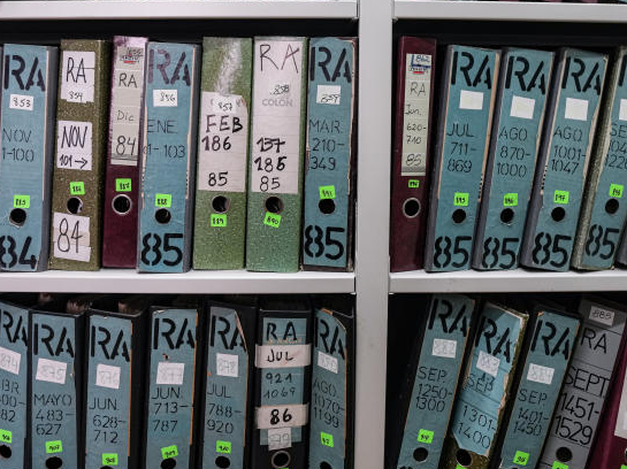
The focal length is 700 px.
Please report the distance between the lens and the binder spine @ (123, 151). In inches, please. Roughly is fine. 39 in from the camera.
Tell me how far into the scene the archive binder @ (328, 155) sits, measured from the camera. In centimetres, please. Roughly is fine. Looks like 97 cm.
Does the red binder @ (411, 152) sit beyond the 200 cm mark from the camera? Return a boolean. false
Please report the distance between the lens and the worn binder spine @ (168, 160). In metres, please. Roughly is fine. It's about 0.97 m away.
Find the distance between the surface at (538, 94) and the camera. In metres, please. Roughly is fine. Approximately 0.99 m.
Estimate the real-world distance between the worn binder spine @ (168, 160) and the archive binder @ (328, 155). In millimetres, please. The distance is about 221 mm.
